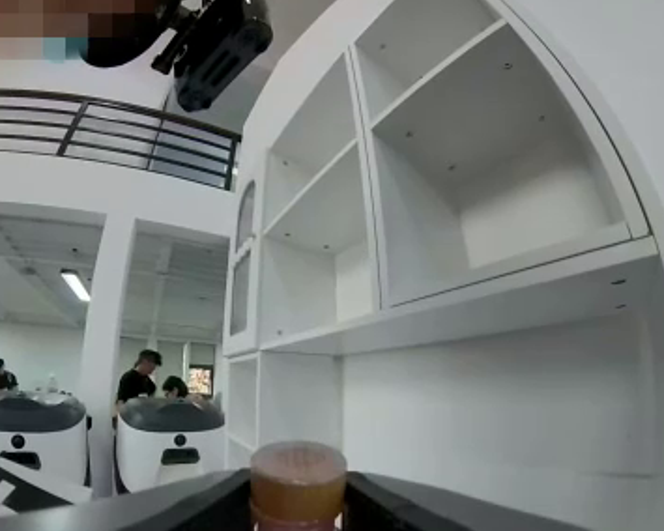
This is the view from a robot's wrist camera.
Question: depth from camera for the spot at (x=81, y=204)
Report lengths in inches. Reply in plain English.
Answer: The spot at (x=81, y=204) has a depth from the camera of 68.9 in.

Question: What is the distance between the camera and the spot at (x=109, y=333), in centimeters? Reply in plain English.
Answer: The spot at (x=109, y=333) has a depth from the camera of 153.3 cm.

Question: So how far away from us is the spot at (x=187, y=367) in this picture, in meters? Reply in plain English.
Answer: The spot at (x=187, y=367) has a depth from the camera of 4.902 m.

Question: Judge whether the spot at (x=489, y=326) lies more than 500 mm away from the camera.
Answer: no

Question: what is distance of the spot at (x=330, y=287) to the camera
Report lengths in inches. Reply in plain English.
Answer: The spot at (x=330, y=287) is at a depth of 34.1 in.

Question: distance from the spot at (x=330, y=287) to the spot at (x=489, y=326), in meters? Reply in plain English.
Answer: Measured point to point, the spot at (x=330, y=287) and the spot at (x=489, y=326) are 0.524 m apart.

